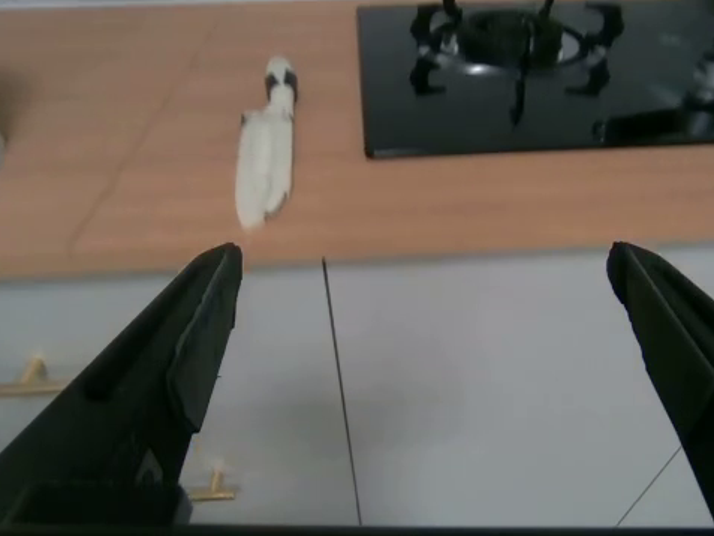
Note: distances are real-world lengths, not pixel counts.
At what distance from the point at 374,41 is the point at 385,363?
310 millimetres

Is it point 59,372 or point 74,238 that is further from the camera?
point 59,372

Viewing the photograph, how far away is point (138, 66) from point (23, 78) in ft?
0.358

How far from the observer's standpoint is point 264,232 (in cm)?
32.9

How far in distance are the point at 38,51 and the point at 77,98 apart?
0.119m

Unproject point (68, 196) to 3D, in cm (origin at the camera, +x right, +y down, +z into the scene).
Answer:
(-20.9, -5.2, 36.6)

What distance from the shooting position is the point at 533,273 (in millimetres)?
352

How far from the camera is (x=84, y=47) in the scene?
0.510 metres

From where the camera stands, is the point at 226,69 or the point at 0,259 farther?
the point at 226,69

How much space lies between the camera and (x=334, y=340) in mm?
427

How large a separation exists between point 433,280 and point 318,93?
0.195 m

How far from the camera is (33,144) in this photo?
0.411 meters

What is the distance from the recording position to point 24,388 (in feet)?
1.482

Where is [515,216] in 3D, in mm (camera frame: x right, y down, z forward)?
(109, -35, 326)

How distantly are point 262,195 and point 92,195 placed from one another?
0.436 feet

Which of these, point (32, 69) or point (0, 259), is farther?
point (32, 69)

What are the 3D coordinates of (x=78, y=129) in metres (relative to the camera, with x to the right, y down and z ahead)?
(-0.230, -0.115, 0.417)

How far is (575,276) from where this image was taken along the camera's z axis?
0.353m

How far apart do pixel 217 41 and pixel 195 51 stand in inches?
1.05

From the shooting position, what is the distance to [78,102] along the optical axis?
443mm

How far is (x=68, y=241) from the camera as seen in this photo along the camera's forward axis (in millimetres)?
338
